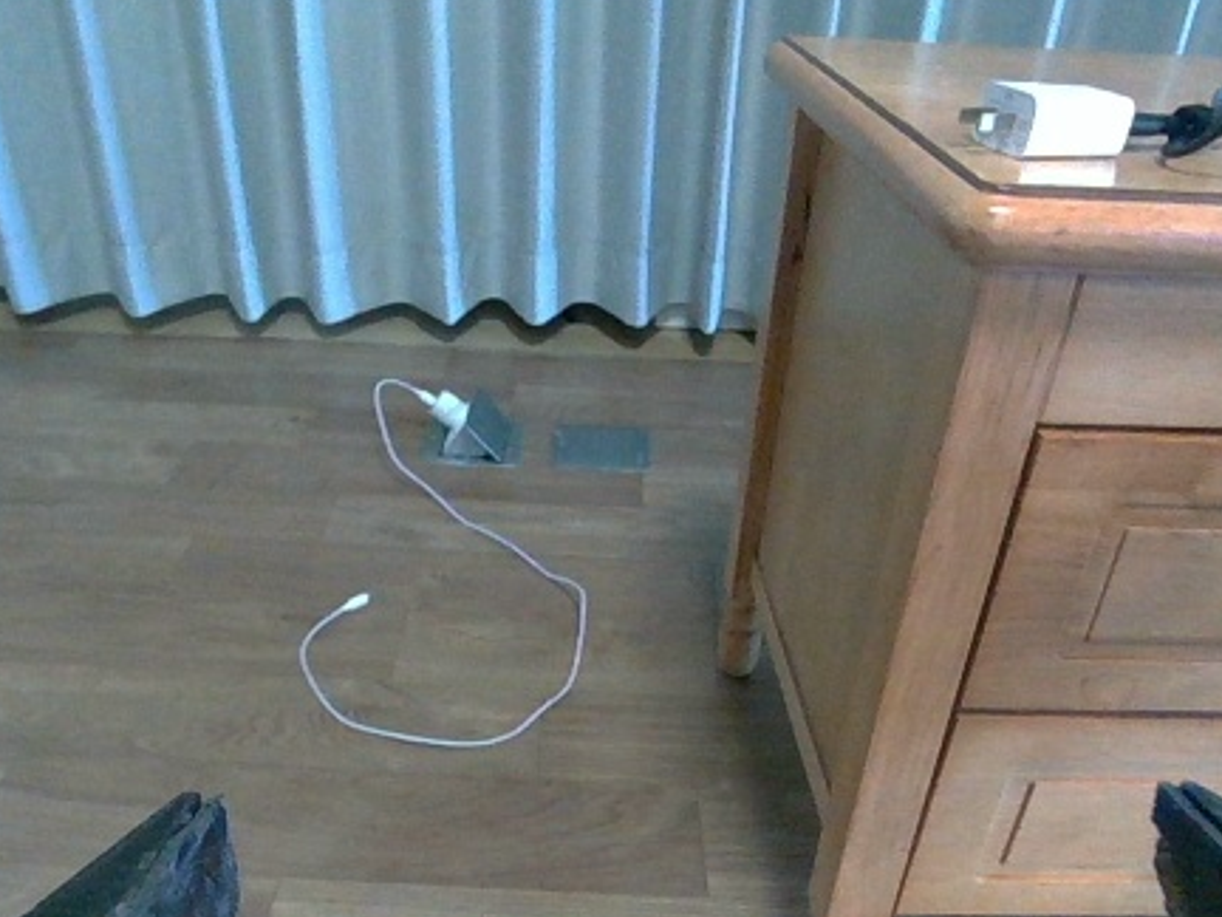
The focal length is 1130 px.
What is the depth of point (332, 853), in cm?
84.1
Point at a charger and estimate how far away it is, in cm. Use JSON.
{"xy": [1050, 120], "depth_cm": 43.7}
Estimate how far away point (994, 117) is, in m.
0.452
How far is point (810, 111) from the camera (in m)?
0.628
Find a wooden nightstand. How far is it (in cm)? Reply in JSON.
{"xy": [909, 454], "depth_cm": 51.4}
